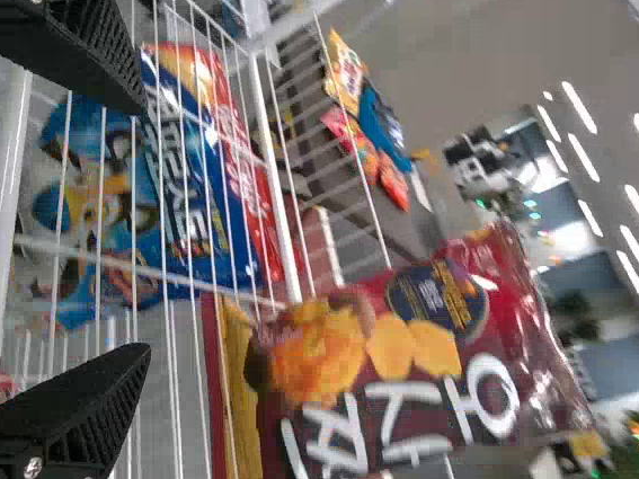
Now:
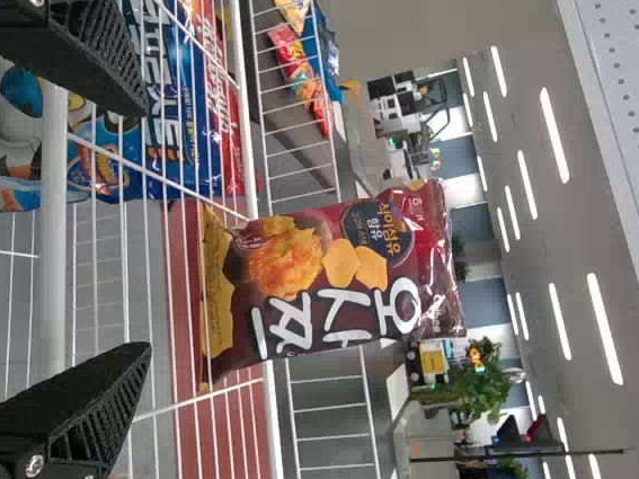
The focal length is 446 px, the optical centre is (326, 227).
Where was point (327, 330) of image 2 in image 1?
[386, 443]
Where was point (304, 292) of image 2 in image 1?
[347, 392]
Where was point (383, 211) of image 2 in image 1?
[440, 271]
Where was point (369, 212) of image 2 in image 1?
[421, 275]
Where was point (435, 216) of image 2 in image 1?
[513, 267]
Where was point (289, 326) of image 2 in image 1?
[332, 441]
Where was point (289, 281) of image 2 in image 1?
[324, 380]
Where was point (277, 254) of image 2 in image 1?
[307, 346]
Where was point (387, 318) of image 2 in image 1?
[469, 416]
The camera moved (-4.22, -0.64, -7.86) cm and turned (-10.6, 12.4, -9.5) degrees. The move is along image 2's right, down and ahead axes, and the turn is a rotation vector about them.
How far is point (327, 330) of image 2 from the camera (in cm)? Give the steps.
In image 1: (386, 443)
Lens distortion: small
Corrected for the turn = (386, 443) rotated by (10.6, -12.4, 9.5) degrees = (261, 348)
Shift in x = 261 − 327 = -66 px
Pixels from centre = 261 − 326 = -65 px
Depth = (focal length × move right − pixels from centre × move ahead) ÷ shift = (446 × (-4.22) − (-65) × (-7.86)) ÷ (-66) = (-1882.12 − 510.9) ÷ (-66) = -2393.02 ÷ (-66) = 36.3 cm
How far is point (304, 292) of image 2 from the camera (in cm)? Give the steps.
In image 1: (347, 392)
Lens distortion: small
Corrected for the turn = (347, 392) rotated by (10.6, -12.4, 9.5) degrees = (231, 299)
Shift in x = 231 − 304 = -73 px
Pixels from centre = 231 − 326 = -95 px
Depth = (focal length × move right − pixels from centre × move ahead) ÷ shift = (446 × (-4.22) − (-95) × (-7.86)) ÷ (-73) = (-1882.12 − 746.7) ÷ (-73) = -2628.82 ÷ (-73) = 36.0 cm
